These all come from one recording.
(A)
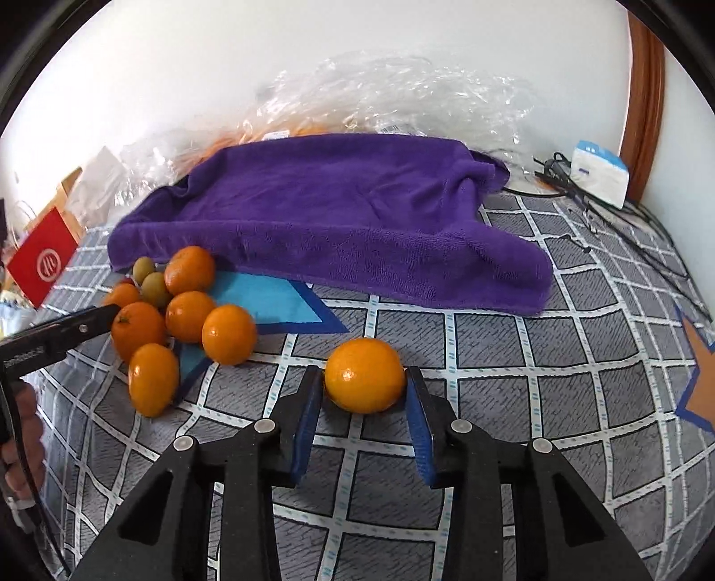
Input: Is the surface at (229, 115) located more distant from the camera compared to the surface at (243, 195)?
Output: Yes
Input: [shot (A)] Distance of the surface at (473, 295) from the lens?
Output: About 5.7 inches
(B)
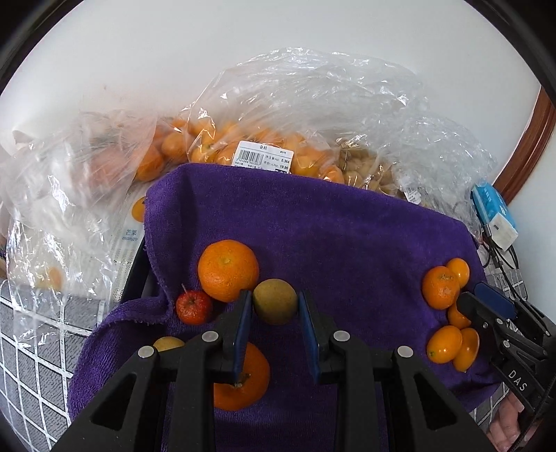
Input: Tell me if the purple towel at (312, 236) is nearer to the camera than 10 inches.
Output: Yes
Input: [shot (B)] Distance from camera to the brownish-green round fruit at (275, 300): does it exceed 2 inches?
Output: Yes
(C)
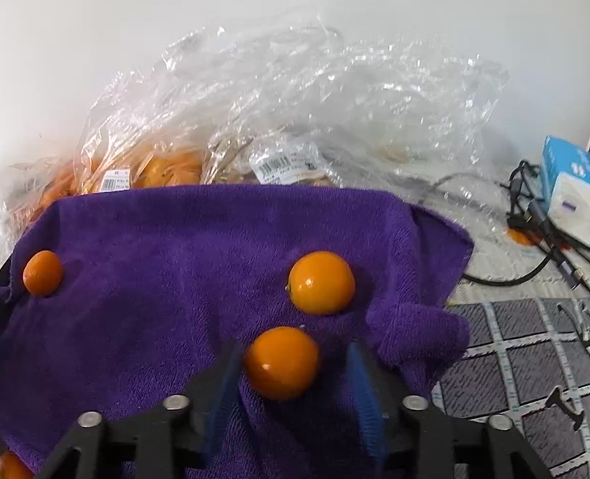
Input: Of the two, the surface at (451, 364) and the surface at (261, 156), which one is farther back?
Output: The surface at (261, 156)
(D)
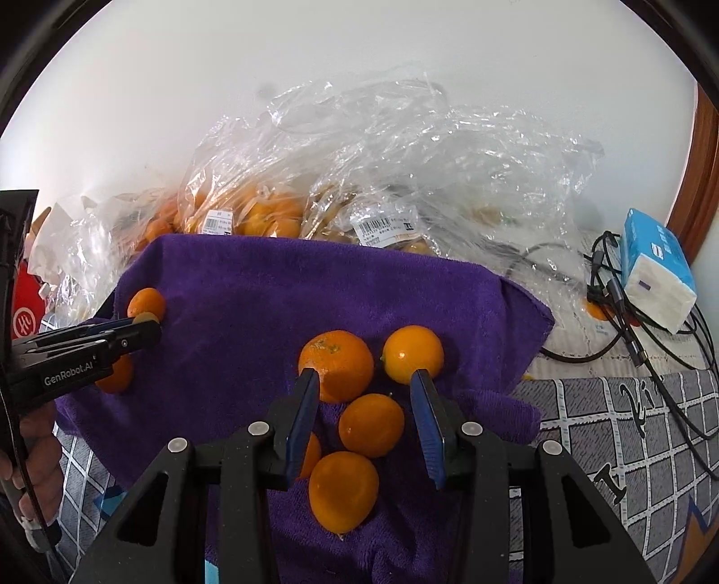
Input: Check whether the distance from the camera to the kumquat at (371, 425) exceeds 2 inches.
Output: Yes
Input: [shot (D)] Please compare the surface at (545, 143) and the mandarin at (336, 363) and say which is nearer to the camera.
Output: The mandarin at (336, 363)
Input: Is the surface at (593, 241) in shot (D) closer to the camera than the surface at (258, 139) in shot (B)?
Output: No
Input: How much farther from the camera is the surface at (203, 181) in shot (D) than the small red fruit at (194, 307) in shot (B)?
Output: 5.9 inches
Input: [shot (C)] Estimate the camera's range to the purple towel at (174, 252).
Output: About 8.0 inches
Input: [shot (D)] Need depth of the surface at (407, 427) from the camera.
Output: About 5.3 inches
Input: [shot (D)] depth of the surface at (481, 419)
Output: About 4.0 inches
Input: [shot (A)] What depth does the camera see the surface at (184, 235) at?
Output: About 6.9 inches
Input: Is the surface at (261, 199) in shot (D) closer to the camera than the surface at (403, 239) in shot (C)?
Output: No
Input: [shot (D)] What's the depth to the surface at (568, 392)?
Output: About 5.4 inches
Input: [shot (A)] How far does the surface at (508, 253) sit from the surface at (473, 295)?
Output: About 1.2 inches
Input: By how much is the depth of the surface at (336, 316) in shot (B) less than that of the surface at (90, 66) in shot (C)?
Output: 5.1 inches
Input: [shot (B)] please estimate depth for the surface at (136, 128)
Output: About 6.6 inches
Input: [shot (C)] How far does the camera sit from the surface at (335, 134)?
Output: About 9.2 inches
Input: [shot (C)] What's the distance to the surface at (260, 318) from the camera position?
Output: About 6.0 inches
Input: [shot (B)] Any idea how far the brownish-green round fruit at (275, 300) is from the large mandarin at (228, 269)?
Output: About 1.3 inches
